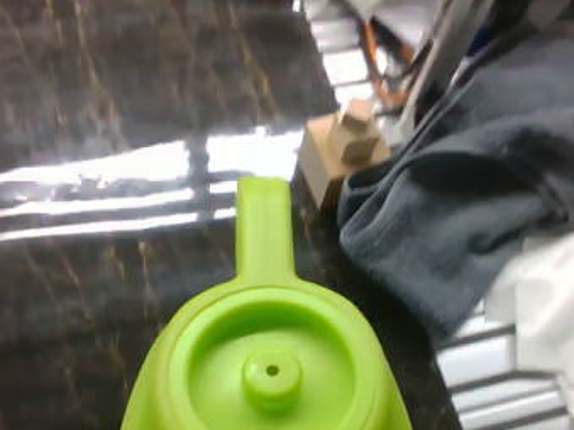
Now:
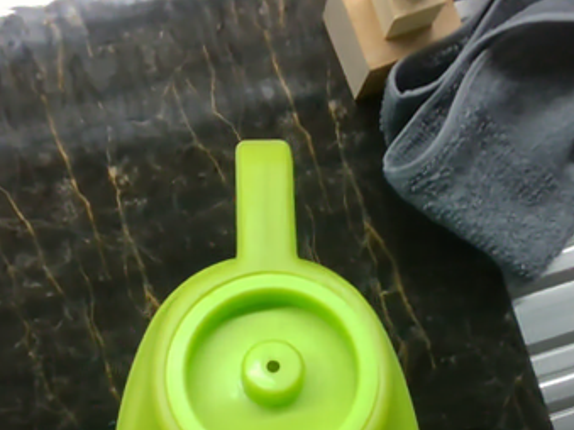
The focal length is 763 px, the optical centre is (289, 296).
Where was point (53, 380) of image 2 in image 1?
[82, 391]
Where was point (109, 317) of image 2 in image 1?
[129, 347]
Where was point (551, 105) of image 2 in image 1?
[454, 212]
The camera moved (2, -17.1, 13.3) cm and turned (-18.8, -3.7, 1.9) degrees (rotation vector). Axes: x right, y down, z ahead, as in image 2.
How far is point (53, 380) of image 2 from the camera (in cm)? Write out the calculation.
Same point in image 1: (82, 391)
Lens distortion: small
Without the rotation = (82, 391) rotated by (18.8, 3.7, -1.9) degrees = (131, 144)
Disparity in y = 144 − 380 = -236 px
Pixels from centre = 144 − 296 = -152 px
Depth = (focal length × move down − pixels from centre × move ahead) ÷ disparity = (763 × (-17.1) − (-152) × 13.3) ÷ (-236) = (-13047.3 − (-2021.6)) ÷ (-236) = -11025.7 ÷ (-236) = 46.7 cm
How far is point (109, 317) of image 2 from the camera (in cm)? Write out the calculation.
Same point in image 1: (129, 347)
Lens distortion: small
Without the rotation = (129, 347) rotated by (18.8, 3.7, -1.9) degrees = (174, 97)
Disparity in y = 97 − 317 = -220 px
Pixels from centre = 97 − 296 = -199 px
Depth = (focal length × move down − pixels from centre × move ahead) ÷ disparity = (763 × (-17.1) − (-199) × 13.3) ÷ (-220) = (-13047.3 − (-2646.7)) ÷ (-220) = -10400.6 ÷ (-220) = 47.3 cm
